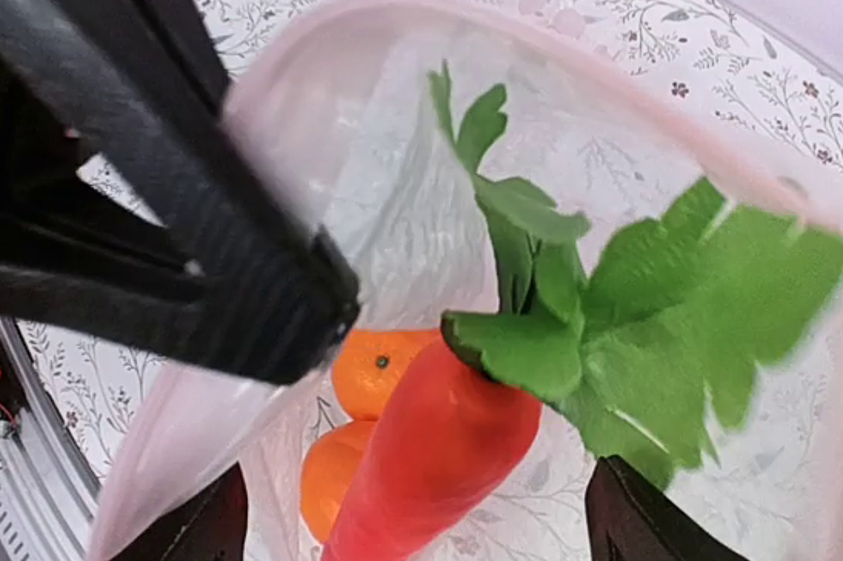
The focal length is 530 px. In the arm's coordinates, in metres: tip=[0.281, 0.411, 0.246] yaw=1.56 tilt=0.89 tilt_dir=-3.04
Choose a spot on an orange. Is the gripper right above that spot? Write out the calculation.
Orange: at (371, 363)
Spot straight below the gripper: (469, 463)
Error right in the picture ≈ -0.047 m
Error up in the picture ≈ 0.056 m
Picture right, in the arm's axes = (cos(yaw), sin(yaw)) = (cos(1.56), sin(1.56)) = (0.011, 1.000)
Picture up, in the arm's axes = (-sin(yaw), cos(yaw)) = (-1.000, 0.011)
Move = error right · picture right + error up · picture up = -0.047 · (0.011, 1.000) + 0.056 · (-1.000, 0.011) = (-0.057, -0.046) m
Goal = tip + move = (0.281, 0.411) + (-0.057, -0.046) = (0.224, 0.365) m
Distance to move = √((-0.057)² + (-0.046)²) = 0.073 m
Lined up (within 0.02 m)? 0.073 ≥ 0.02, so no
